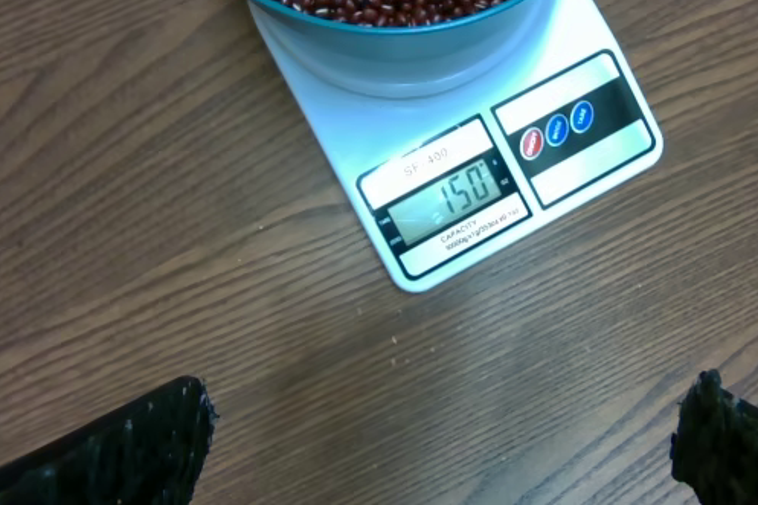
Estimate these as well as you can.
(1) How far do I need to slide sideways to line up with the scale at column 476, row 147?
Solution: Right 12 millimeters.
(2) How far do I need to slide sideways to line up with the display at column 462, row 191?
Solution: Right 5 millimeters.
(3) In the wrist image, what vertical offset does the scale have from the end effector's pointing axis?
Solution: Up 4 millimeters.
(4) Would a 300 millimeters advance of the TCP along its approach vector fall short of the scale?
Options: No | Yes
Solution: No
(5) Quick one: depth of the display at column 462, row 191?
Options: 237 millimeters | 463 millimeters
Solution: 237 millimeters
